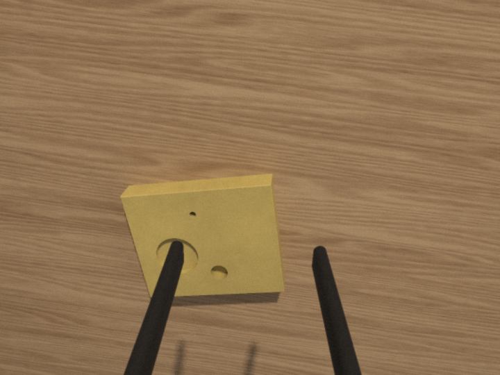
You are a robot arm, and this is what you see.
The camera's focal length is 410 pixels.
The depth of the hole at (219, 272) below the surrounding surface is 0.7 cm.
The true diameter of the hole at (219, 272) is 1.2 cm.
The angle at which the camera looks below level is 63 degrees.
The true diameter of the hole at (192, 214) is 0.4 cm.
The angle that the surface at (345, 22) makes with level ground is 0 degrees.
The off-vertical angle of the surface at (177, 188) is 1 degree.
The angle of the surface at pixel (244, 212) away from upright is 90 degrees.
